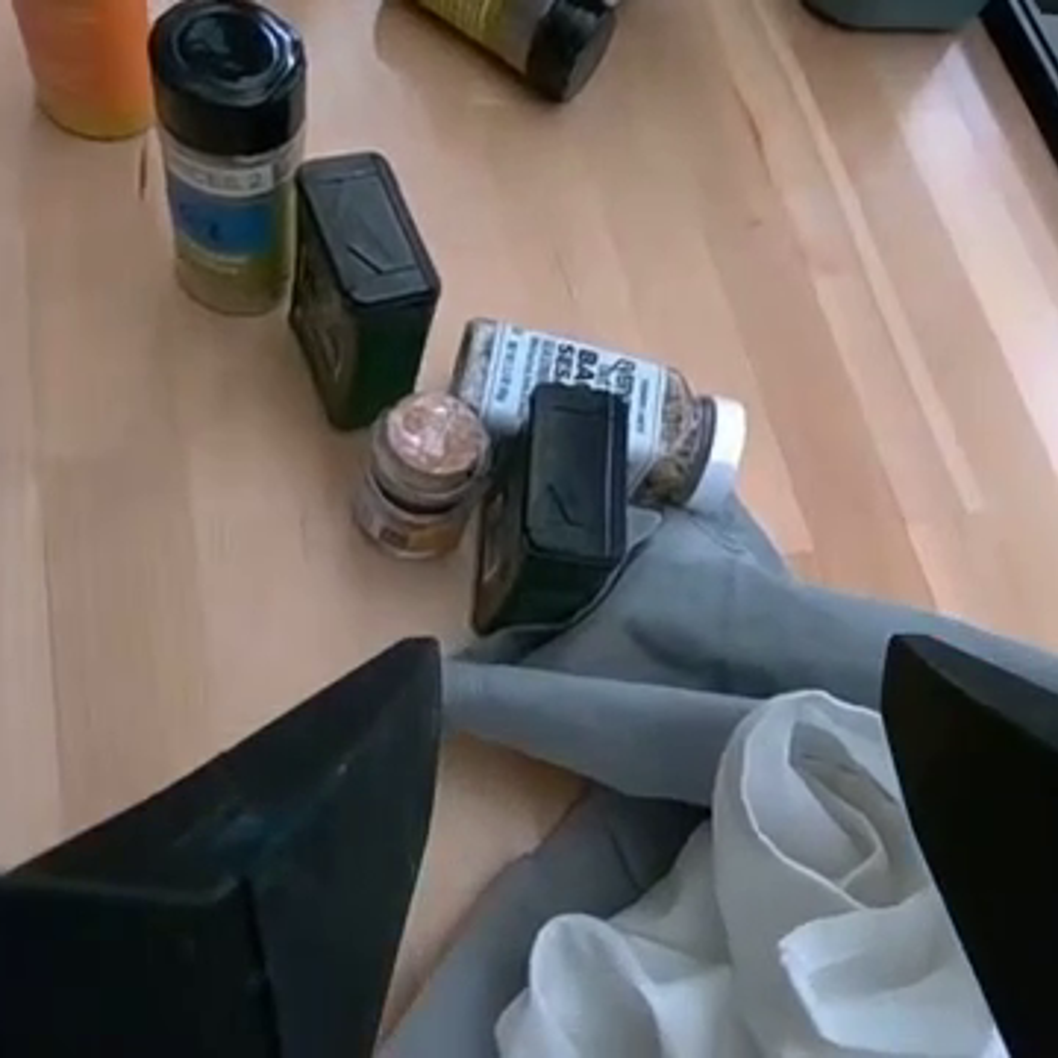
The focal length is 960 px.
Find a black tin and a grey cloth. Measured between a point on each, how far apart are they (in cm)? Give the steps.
Black tin: pixel (365, 280), depth: about 28.7 cm
Grey cloth: pixel (656, 662), depth: about 29.4 cm
Offset in the image plane: about 14.6 cm
Depth offset = 29.4 - 28.7 = 0.7 cm
Straight-line distance = sqrt(offset in the image plane^2 + depth offset^2) = sqrt(14.6^2 + 0.7^2) = 14.6 cm
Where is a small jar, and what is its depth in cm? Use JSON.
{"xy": [424, 468], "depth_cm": 29.3}
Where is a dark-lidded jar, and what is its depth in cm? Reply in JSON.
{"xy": [227, 119], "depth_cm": 27.7}
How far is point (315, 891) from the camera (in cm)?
6.9
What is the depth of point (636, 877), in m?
0.316
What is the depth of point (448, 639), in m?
0.335
